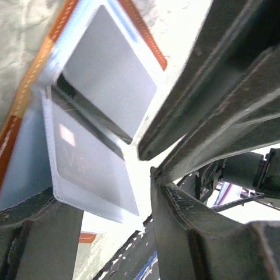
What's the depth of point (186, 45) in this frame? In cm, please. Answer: Approx. 25.7 centimeters.
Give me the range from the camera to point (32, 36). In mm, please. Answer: Approx. 122 millimeters.
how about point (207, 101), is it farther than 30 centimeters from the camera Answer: No.
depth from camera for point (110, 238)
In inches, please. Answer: Approx. 8.8 inches.
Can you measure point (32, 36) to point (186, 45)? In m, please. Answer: Approx. 0.174 meters.
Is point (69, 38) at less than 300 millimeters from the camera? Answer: Yes.
